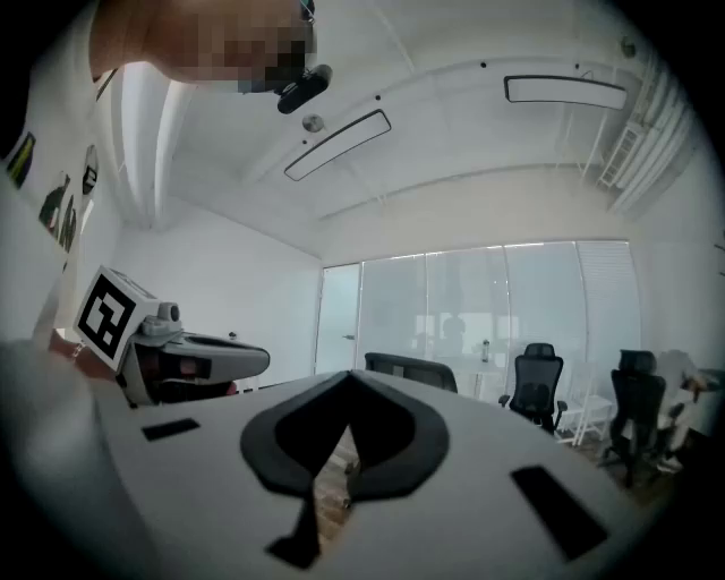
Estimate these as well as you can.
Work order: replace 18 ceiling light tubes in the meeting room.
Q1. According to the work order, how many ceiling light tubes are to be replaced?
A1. The work order calls for 18 ceiling light tubes to be replaced.

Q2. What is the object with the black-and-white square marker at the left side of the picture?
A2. A hand-held gripper device

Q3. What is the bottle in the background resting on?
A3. The bottle is on a white table.

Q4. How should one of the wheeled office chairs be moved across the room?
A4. Roll it gently by its backrest

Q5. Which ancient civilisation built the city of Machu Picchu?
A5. The Inca civilisation

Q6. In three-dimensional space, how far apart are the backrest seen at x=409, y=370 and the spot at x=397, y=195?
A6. 3.25m

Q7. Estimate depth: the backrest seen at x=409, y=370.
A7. 0.49m

